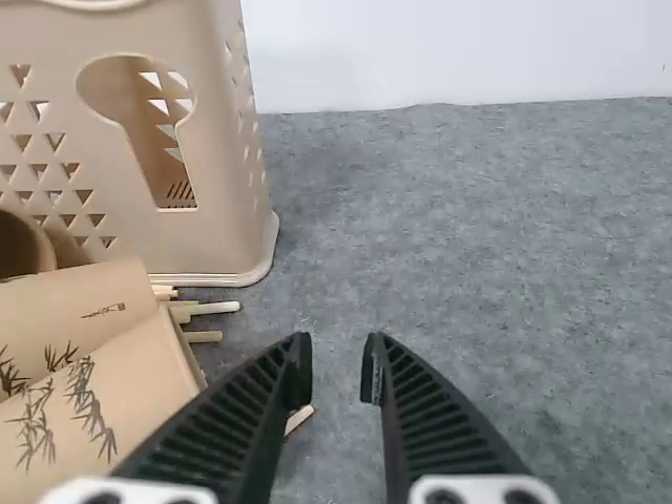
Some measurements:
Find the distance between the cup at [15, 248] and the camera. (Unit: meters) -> 0.249 meters
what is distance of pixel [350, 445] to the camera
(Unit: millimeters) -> 210 millimeters
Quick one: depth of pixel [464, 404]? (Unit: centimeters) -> 9.6 centimeters
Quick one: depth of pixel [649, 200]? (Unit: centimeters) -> 32.9 centimeters
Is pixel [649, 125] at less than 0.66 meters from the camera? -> yep
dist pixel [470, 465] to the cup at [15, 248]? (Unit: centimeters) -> 26.2 centimeters
